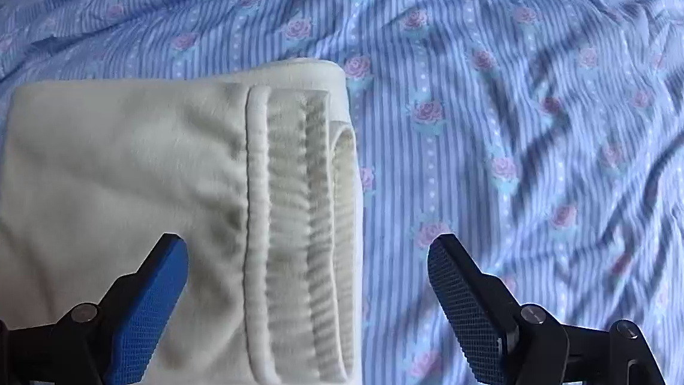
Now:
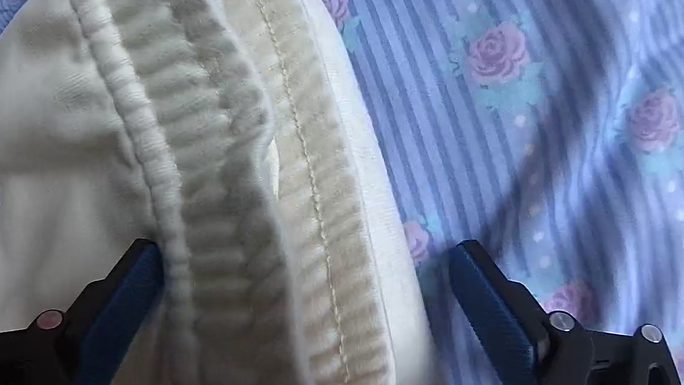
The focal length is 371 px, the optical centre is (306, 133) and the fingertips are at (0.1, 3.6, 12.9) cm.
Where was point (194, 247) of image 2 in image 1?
[273, 282]
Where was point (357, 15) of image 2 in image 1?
[374, 190]
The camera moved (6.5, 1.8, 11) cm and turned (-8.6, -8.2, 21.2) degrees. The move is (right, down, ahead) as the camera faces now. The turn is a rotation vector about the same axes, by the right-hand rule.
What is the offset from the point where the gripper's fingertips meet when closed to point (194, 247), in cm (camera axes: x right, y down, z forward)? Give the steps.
Same point in image 1: (273, 282)
Lens distortion: small
Corrected for the turn = (273, 282) rotated by (8.6, 8.2, -21.2) degrees = (369, 215)
Parallax in x = 369 - 194 = 175 px
Pixels from centre = 369 - 306 = 63 px
Depth = (focal length * move right - pixels from centre * move ahead) / parallax = (371 * 6.5 - 63 * 11) / 175 = (2411.5 - 693) / 175 = 1718.5 / 175 = 9.8 cm
Right of the camera: about -3.1 cm
Down from the camera: about 3.2 cm
Offset = (right, down, depth) - fingertips = (-3.1, 3.2, 9.8) - (0.1, 3.6, 12.9) = (-3.2, -0.4, -3.1) cm
Would closing now pinch that exact spot? maybe
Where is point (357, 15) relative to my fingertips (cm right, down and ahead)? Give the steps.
Same point in image 1: (374, 190)
Lens distortion: small
Corrected for the turn = (374, 190) rotated by (8.6, 8.2, -21.2) degrees = (435, 97)
Parallax in y = 97 - 15 = 82 px
Pixels from centre = 97 - 133 = -36 px
Depth = (focal length * move down - pixels from centre * move ahead) / parallax = (371 * 1.8 - (-36) * 11) / 82 = (667.8 - (-396)) / 82 = 1063.8 / 82 = 13.0 cm
Right of the camera: about 1.9 cm
Down from the camera: about -4.3 cm
Offset = (right, down, depth) - fingertips = (1.9, -4.3, 13.0) - (0.1, 3.6, 12.9) = (1.8, -7.9, 0.1) cm
Would closing now pinch that exact spot? no
